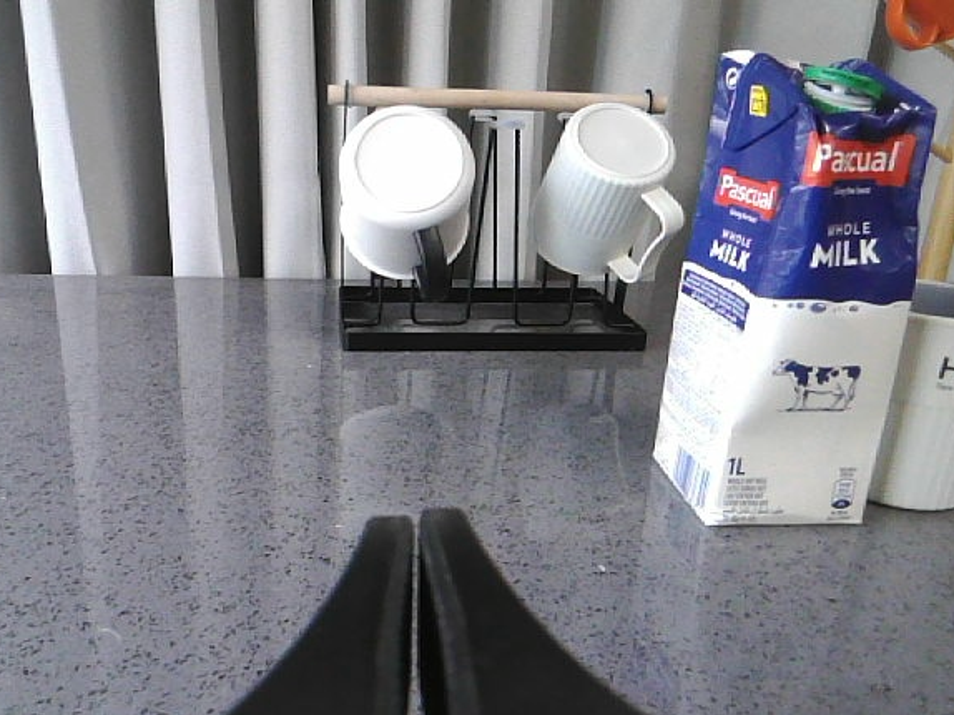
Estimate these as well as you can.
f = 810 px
Based on the photo, the length of the milk at (x=790, y=315) is estimated at 0.194 m.
